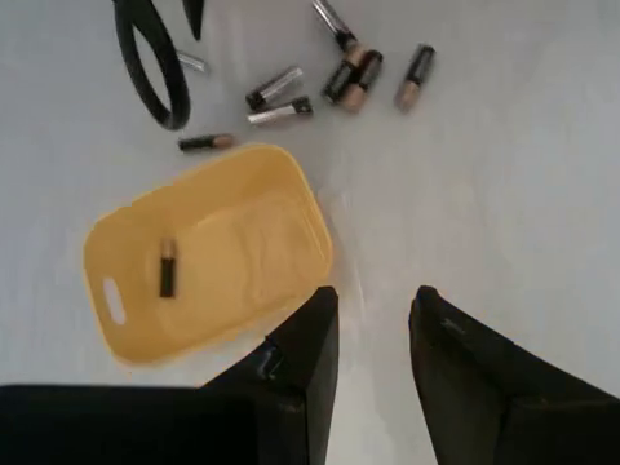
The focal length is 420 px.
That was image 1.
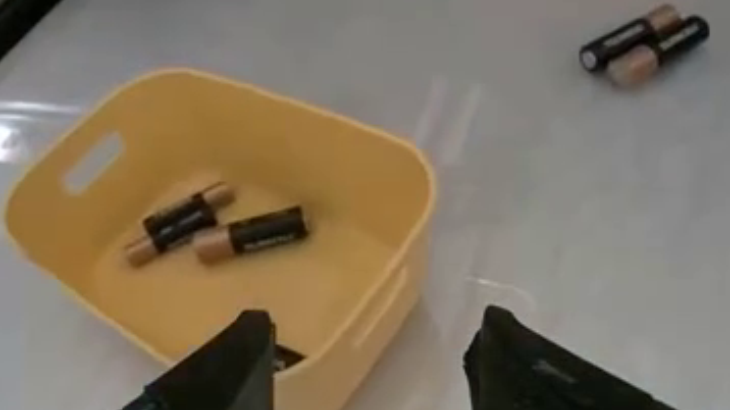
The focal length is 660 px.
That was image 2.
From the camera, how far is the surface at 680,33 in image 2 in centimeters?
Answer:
31.9
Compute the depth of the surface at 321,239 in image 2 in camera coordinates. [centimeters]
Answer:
28.0
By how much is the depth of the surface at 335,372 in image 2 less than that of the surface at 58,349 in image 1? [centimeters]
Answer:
12.9
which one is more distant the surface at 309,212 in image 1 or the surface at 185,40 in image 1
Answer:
surface at 185,40 in image 1
